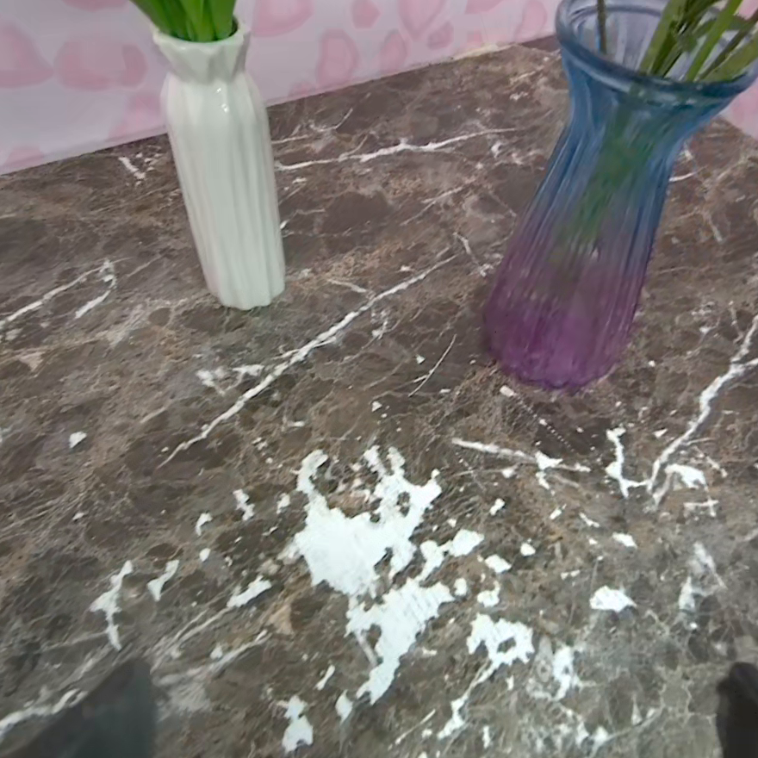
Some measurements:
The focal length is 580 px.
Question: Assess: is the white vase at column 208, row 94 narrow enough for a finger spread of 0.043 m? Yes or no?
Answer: No.

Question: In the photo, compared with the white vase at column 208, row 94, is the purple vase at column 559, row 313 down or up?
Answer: Down.

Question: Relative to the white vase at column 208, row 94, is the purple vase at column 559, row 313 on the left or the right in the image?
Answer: Right.

